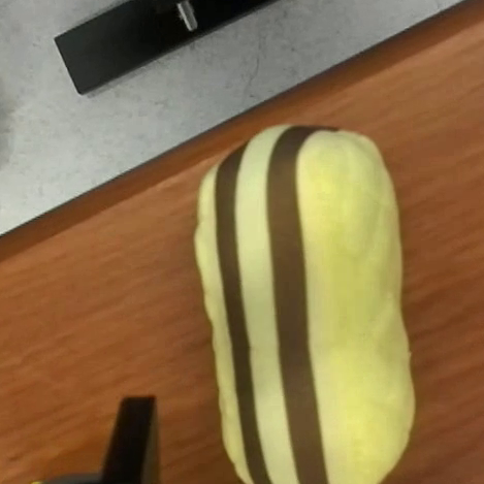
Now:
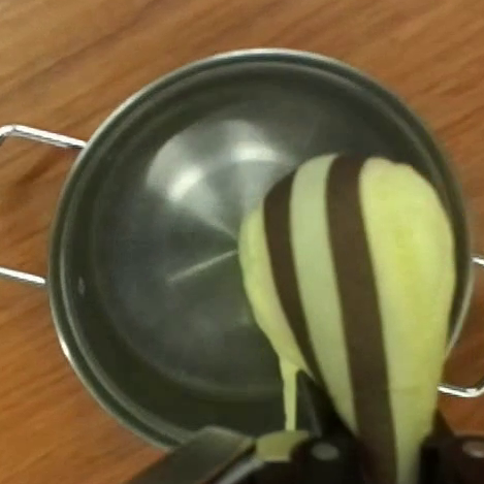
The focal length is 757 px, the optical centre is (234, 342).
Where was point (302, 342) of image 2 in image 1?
moved
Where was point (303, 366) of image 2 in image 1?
moved
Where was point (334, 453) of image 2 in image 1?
on the gripper
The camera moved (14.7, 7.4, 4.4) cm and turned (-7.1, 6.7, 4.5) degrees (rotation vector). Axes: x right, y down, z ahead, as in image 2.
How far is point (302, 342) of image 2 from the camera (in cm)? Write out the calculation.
Match in image 1: it moved, so can't triangulate
Estimated depth: about 15.1 cm
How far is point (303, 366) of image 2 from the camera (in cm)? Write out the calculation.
Match in image 1: it moved, so can't triangulate
Estimated depth: about 15.2 cm
